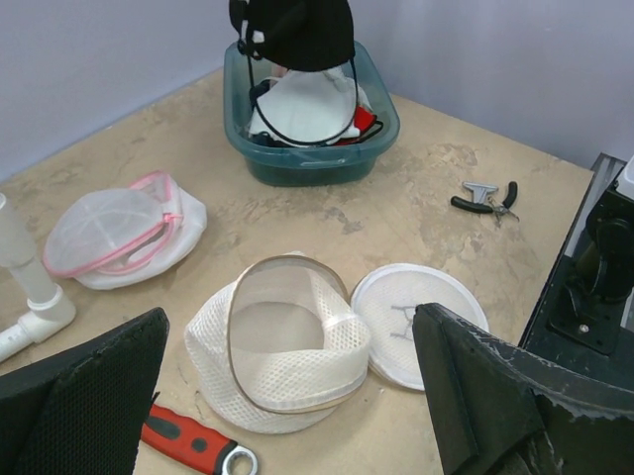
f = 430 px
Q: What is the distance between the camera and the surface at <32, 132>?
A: about 65.7 cm
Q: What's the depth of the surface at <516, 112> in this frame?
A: about 74.8 cm
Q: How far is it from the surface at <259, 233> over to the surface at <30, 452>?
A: about 49.4 cm
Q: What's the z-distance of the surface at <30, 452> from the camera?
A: about 7.7 cm
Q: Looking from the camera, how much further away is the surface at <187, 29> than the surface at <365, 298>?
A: about 30.4 cm
